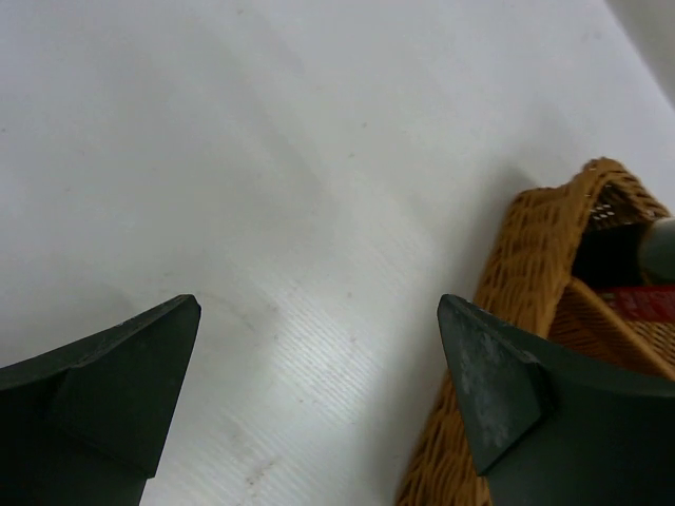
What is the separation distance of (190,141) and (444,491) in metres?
0.225

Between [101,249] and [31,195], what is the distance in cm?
3.7

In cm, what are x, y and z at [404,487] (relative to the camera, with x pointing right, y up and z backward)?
(4.3, -13.3, -23.7)

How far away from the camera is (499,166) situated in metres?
0.316

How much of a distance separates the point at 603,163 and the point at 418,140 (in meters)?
0.122

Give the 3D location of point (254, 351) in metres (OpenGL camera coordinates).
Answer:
(-0.039, -0.048, -0.215)

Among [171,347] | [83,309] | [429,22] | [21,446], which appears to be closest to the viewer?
[21,446]

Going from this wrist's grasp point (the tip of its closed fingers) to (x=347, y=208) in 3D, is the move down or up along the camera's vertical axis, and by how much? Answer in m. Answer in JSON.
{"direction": "up", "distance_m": 0.048}

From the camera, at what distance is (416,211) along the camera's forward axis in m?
0.275

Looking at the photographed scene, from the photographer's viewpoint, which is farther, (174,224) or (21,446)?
(174,224)

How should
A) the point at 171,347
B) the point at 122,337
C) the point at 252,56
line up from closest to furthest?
the point at 122,337, the point at 171,347, the point at 252,56

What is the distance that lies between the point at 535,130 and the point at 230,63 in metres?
0.253

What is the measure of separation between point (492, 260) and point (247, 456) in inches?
7.99

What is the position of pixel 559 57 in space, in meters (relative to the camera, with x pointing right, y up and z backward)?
(0.210, 0.184, -0.371)

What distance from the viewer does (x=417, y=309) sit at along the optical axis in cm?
26.4

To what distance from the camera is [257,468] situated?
0.208m

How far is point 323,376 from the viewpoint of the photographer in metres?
0.230

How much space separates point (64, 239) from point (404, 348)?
192 mm

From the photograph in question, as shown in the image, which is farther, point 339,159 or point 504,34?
point 504,34

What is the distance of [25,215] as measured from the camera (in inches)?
7.09

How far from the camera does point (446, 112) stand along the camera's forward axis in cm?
29.9

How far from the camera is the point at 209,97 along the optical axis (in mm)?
224

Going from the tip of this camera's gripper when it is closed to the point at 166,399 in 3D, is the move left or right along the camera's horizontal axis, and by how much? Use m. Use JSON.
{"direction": "left", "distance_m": 0.044}

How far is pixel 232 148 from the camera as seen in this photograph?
0.225 meters

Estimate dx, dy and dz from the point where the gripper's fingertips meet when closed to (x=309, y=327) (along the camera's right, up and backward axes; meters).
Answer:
(-0.006, -0.022, -0.081)

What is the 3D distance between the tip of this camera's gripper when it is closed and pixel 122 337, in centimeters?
6.7

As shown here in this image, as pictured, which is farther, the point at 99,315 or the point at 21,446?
the point at 99,315
